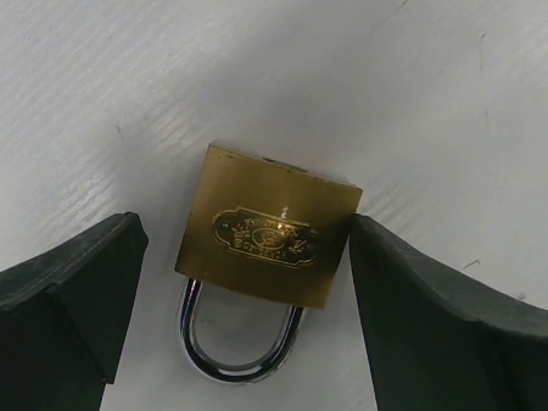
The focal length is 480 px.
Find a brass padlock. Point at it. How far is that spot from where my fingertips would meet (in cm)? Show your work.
Where the fingertips would meet: at (243, 221), depth ≈ 15.0 cm
Brass padlock: at (266, 237), depth ≈ 14.1 cm
Ahead = object depth - fingertip depth = 14.1 - 15.0 = -0.9 cm
Right of the fingertips ≈ 0.7 cm
Down from the fingertips ≈ 0.4 cm
Straight-line distance = √(ahead² + right² + down²) = √((-0.9)² + 0.7² + 0.4²) = 1.2 cm
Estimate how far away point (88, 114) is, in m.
0.15
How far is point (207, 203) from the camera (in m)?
0.14
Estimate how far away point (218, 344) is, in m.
0.16
